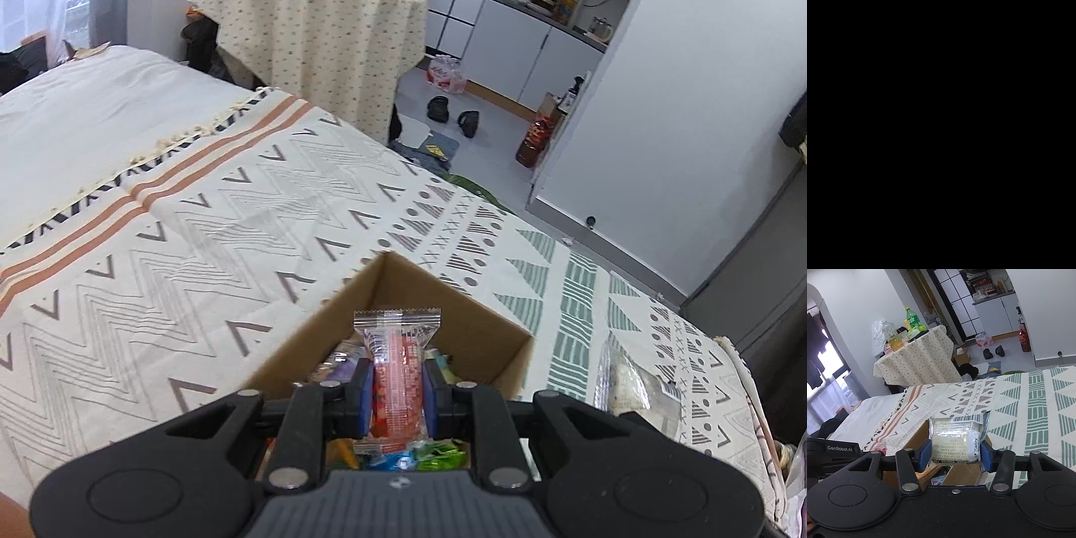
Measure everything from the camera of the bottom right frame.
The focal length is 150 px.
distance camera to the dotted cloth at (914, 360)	90 centimetres
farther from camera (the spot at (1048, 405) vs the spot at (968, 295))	the spot at (968, 295)
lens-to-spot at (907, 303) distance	153 centimetres
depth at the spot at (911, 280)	252 centimetres
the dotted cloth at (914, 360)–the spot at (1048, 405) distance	76 centimetres
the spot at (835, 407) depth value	238 centimetres
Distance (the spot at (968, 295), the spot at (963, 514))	335 centimetres
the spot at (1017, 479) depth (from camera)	24 centimetres
